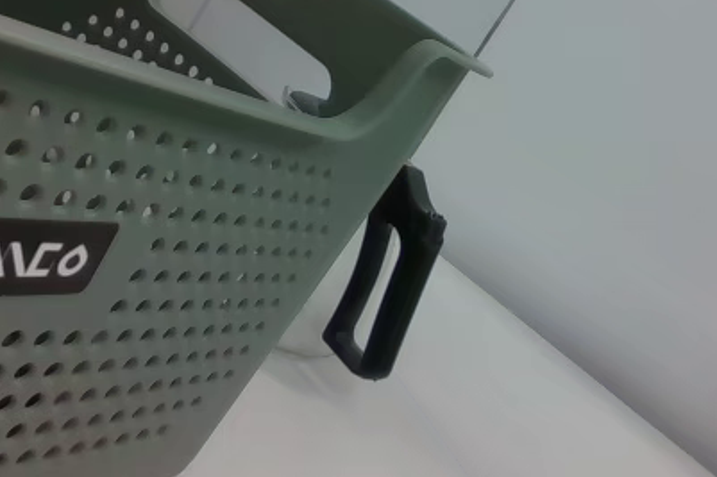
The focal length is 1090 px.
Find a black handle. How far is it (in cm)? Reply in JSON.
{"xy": [406, 211], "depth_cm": 54.6}
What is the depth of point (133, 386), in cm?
32.6
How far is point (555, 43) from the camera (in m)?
0.960
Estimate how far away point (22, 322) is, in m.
0.268
